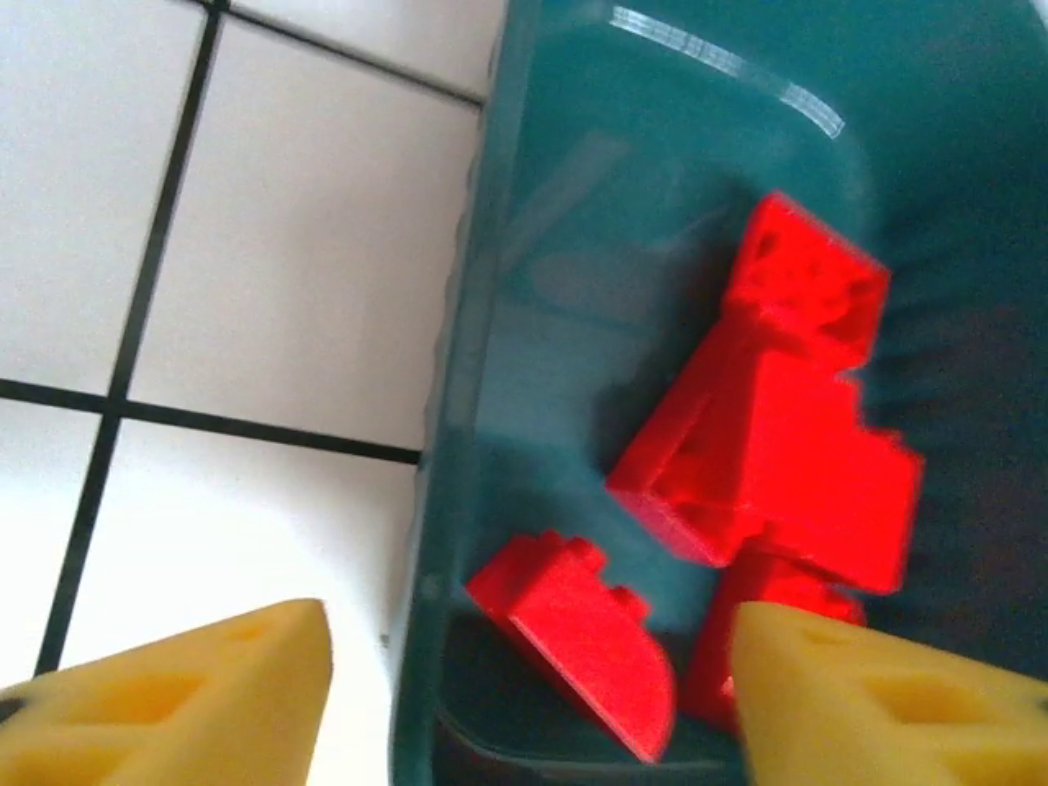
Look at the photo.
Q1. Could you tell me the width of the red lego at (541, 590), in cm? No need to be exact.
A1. 3

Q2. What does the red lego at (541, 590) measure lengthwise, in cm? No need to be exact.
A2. 5

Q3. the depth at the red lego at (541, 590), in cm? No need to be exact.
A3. 13

